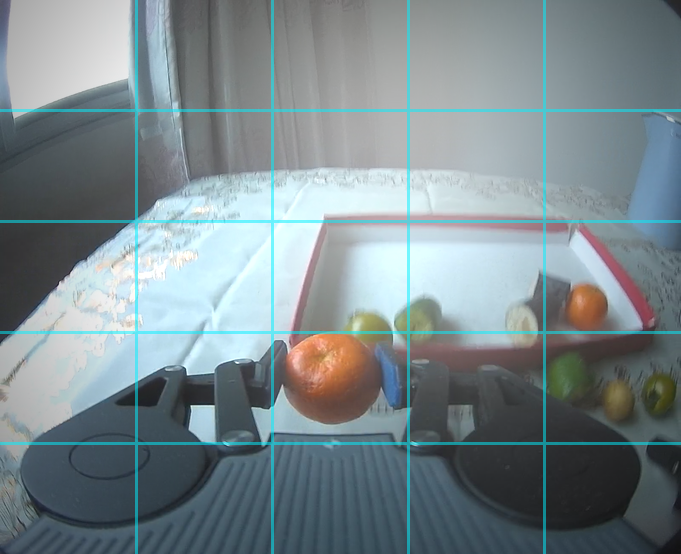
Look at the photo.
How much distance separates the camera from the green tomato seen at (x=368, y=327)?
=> 0.201 meters
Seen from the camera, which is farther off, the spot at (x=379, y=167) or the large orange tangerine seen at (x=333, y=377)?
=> The spot at (x=379, y=167)
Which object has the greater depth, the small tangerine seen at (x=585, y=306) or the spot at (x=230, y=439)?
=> The small tangerine seen at (x=585, y=306)
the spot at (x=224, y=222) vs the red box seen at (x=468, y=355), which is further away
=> The spot at (x=224, y=222)
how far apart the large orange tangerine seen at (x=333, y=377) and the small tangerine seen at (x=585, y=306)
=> 0.225 meters
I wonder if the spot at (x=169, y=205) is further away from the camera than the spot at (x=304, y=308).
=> Yes
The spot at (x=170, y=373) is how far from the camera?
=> 0.089 meters
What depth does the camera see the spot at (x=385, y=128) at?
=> 1.196 meters
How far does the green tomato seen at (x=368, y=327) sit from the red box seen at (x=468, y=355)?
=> 0.067 meters
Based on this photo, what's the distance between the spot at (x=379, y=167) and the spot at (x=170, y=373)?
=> 1.325 meters
